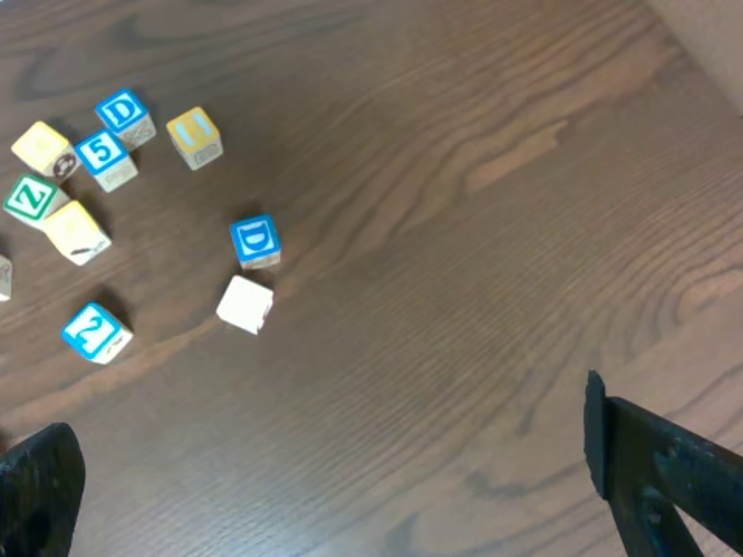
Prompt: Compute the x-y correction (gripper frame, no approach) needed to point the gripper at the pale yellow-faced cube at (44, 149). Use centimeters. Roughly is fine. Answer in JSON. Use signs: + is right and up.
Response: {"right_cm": -21, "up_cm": 0}

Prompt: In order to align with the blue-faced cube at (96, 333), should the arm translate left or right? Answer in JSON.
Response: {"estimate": "left"}

